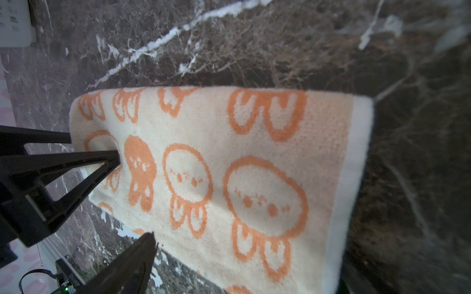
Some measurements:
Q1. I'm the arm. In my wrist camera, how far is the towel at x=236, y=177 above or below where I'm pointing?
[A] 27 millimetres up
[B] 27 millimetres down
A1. [A]

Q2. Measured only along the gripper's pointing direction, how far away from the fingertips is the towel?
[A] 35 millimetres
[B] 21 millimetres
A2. [B]

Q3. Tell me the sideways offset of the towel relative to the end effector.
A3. 2 millimetres to the right.

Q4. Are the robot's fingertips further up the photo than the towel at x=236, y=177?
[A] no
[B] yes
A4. [A]

